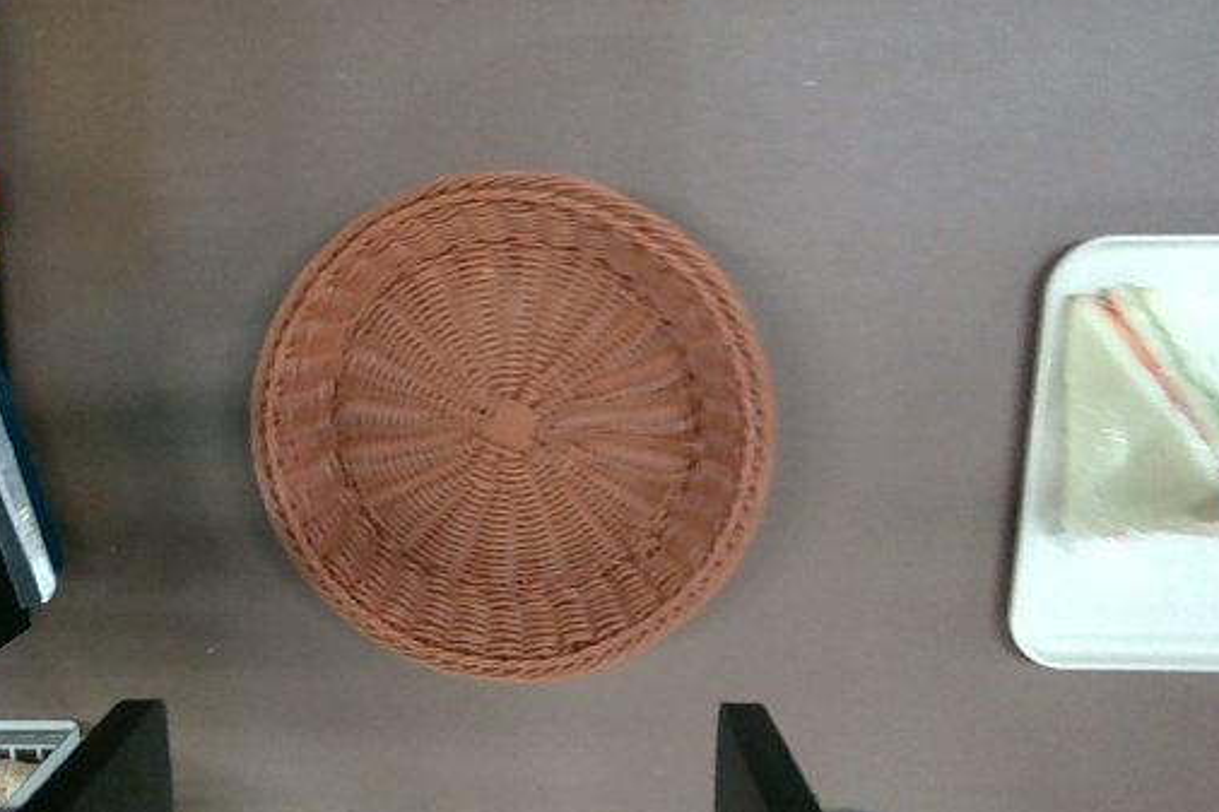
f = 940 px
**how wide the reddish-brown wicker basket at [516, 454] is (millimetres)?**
289mm

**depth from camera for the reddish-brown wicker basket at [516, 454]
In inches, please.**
22.2in

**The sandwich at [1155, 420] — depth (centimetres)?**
50.0cm

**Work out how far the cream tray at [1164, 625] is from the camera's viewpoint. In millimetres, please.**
575mm

